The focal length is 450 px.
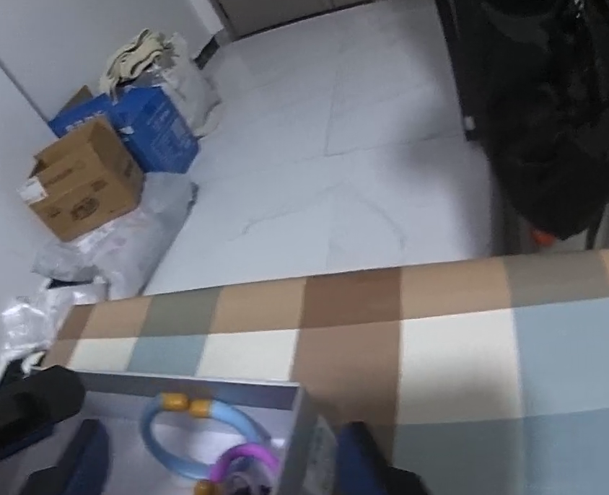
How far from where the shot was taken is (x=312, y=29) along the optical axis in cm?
200.3

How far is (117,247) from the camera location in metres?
1.00

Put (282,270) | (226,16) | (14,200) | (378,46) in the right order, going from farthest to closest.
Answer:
(226,16), (378,46), (14,200), (282,270)

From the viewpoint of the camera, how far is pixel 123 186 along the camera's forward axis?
1031 millimetres

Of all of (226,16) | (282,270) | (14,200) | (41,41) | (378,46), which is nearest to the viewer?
(282,270)

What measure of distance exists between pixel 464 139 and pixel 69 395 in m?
1.07

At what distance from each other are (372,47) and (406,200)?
950 mm

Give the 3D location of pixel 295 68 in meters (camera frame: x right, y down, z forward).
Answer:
(-0.014, -0.720, 1.697)

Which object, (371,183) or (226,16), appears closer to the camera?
(371,183)

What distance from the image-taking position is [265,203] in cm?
111.8

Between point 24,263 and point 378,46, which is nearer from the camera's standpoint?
point 24,263

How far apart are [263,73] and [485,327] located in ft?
5.73

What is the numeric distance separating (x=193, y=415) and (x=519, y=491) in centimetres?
15.4

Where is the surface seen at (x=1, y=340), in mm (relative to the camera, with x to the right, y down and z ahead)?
(-762, 219, 921)

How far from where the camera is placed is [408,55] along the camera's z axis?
4.817ft

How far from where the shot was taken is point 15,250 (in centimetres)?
100.5

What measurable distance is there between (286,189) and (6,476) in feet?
3.23

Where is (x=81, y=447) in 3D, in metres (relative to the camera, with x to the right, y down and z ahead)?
(-0.050, 0.045, 0.085)

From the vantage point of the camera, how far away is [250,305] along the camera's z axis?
0.960 ft

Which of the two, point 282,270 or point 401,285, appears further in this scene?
point 282,270

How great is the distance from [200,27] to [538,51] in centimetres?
229.1

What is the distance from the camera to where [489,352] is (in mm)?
211

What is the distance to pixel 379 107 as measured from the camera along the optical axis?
126.7 centimetres
